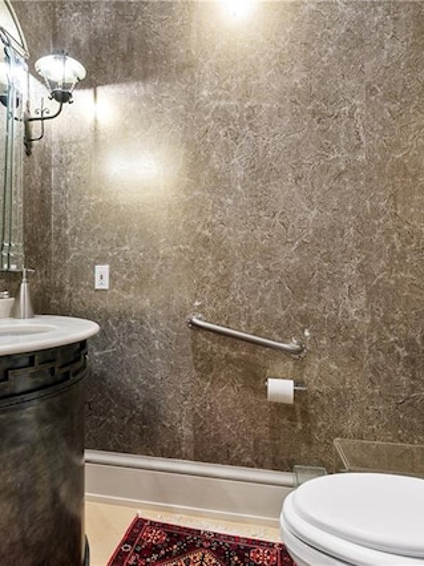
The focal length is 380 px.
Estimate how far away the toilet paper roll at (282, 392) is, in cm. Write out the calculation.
Edge pixels: (266, 391), (294, 391)
Real size ≈ 12.1 cm
Apparent size = 294 − 266 = 28 px
Depth = focal length × real size / apparent size = 380 × 12.1 / 28 = 164.2 cm
